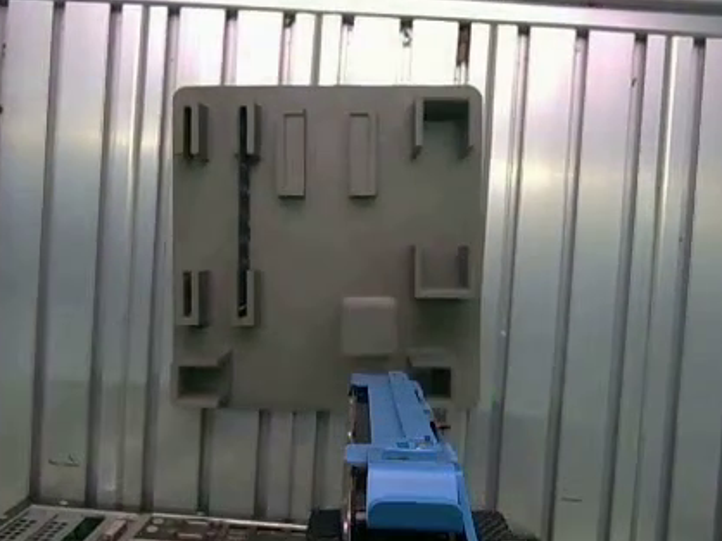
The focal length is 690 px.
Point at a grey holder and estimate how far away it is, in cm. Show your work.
Position in the image: (329, 204)
Edge pixels: (329, 87), (329, 408)
Span in the image = 408 - 87 = 321 px
Physical span ≈ 21.7 cm
Depth = focal length * physical span / span in the image = 690 * 21.7 / 321 = 46.6 cm
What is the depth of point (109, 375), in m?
0.474
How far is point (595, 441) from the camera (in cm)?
46.9
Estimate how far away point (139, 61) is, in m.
0.471
